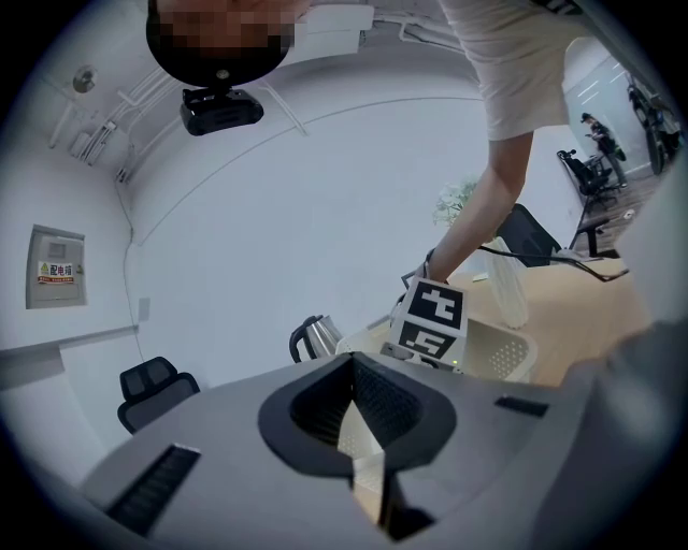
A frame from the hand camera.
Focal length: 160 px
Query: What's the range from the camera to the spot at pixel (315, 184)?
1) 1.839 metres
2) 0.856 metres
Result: 2) 0.856 metres
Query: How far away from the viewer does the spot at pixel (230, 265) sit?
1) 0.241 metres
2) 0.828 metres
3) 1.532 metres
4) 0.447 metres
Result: 2) 0.828 metres
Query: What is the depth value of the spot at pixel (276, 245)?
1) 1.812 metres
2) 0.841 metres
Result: 2) 0.841 metres
